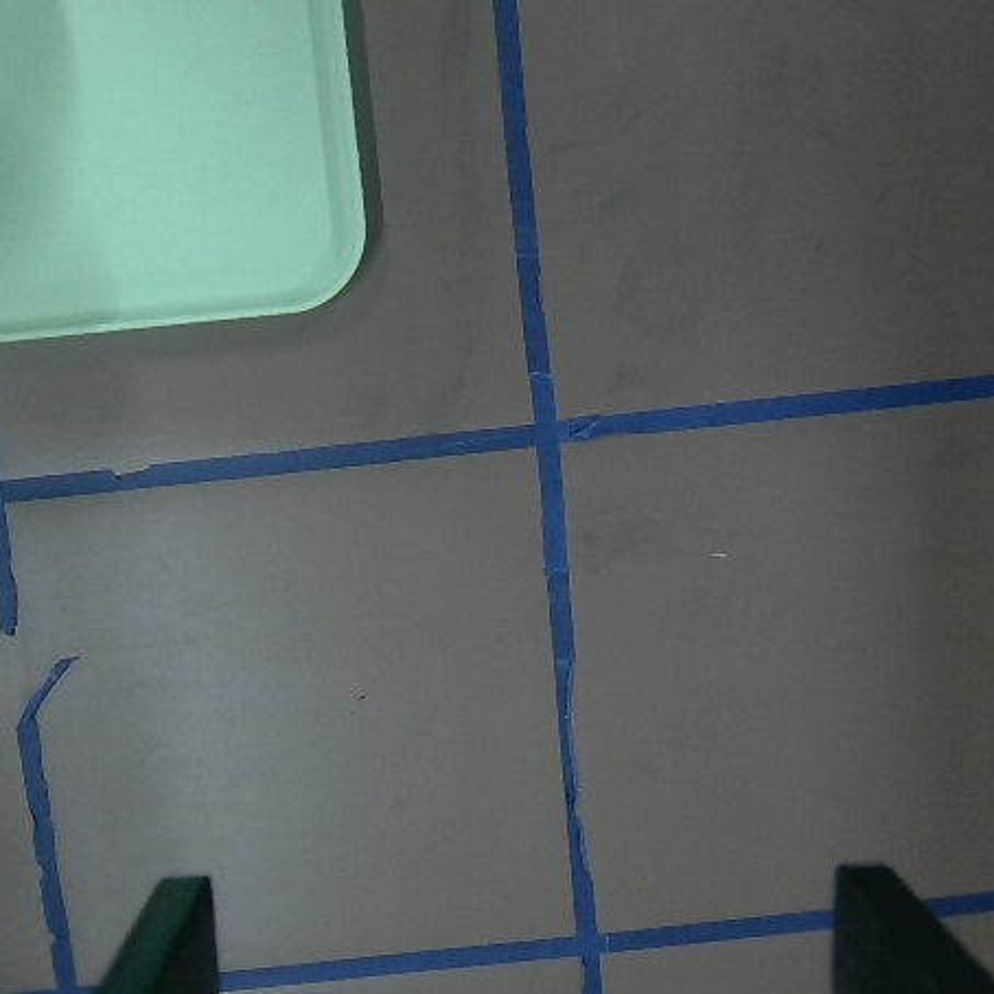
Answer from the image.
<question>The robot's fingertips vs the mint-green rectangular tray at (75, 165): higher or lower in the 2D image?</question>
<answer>lower</answer>
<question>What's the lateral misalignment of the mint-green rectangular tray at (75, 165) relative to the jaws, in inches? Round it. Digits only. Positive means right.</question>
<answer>-7</answer>
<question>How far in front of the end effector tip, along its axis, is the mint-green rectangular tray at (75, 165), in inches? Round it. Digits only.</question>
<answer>11</answer>
